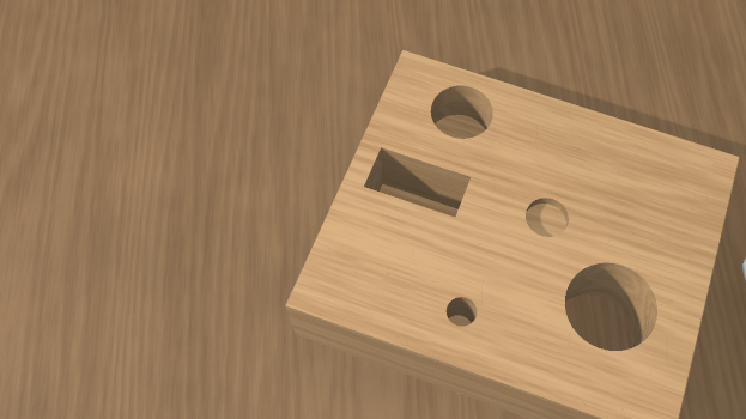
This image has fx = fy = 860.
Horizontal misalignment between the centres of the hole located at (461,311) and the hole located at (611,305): 0.068 m
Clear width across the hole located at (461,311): 0.014 m
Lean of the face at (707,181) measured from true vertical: 90 deg
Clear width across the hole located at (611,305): 0.042 m
